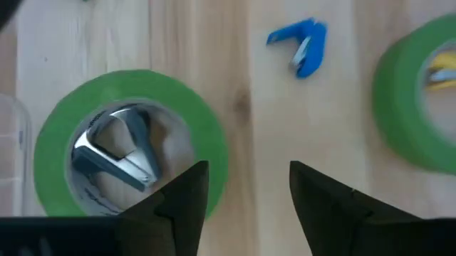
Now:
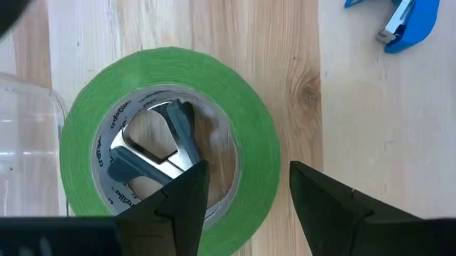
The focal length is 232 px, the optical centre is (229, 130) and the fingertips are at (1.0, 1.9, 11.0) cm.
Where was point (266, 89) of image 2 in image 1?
[209, 102]
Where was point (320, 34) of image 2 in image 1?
[250, 62]
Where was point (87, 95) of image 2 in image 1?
[66, 104]
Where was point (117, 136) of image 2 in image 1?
[82, 138]
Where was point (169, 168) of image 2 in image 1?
[126, 165]
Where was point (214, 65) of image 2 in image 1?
[175, 84]
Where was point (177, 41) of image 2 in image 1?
[138, 62]
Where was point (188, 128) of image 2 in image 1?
[145, 132]
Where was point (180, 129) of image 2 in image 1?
[138, 131]
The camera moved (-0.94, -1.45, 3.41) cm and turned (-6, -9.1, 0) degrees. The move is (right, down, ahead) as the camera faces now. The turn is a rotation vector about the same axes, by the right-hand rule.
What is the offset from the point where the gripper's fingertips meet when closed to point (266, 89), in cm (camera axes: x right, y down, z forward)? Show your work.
Match in image 1: (209, 102)
Lens distortion: small
Corrected for the turn = (209, 102) rotated by (6, 9.1, 0) degrees = (246, 77)
Disparity in x = 246 - 266 = -20 px
Pixels from centre = 246 - 229 = 17 px
Depth = (focal length · move right - pixels from centre · move ahead) / disparity = (232 · (-0.94) - 17 · 3.41) / (-20) = (-218.08 - 57.97) / (-20) = -276.05 / (-20) = 13.8 cm
Right of the camera = (x - centre x) · depth / focal length = (266 - 229) · 13.8 / 232 = 2.2 cm
Down from the camera = (y - centre y) · depth / focal length = (89 - 130) · 13.8 / 232 = -2.4 cm
From the fingertips = (right, down, depth) - fingertips = (2.2, -2.4, 13.8) - (1.0, 1.9, 11.0) = (1.2, -4.3, 2.8) cm
Between the fingers? no
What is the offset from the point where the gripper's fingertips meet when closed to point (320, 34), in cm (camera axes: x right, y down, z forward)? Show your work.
Match in image 1: (250, 62)
Lens distortion: small
Corrected for the turn = (250, 62) rotated by (6, 9.1, 0) degrees = (290, 32)
Disparity in x = 290 - 320 = -30 px
Pixels from centre = 290 - 229 = 61 px
Depth = (focal length · move right - pixels from centre · move ahead) / disparity = (232 · (-0.94) - 61 · 3.41) / (-30) = (-218.08 - 208.01) / (-30) = -426.09 / (-30) = 14.2 cm
Right of the camera = (x - centre x) · depth / focal length = (320 - 229) · 14.2 / 232 = 5.6 cm
Down from the camera = (y - centre y) · depth / focal length = (34 - 130) · 14.2 / 232 = -5.9 cm
From the fingertips = (right, down, depth) - fingertips = (5.6, -5.9, 14.2) - (1.0, 1.9, 11.0) = (4.6, -7.8, 3.2) cm
Between the fingers? no
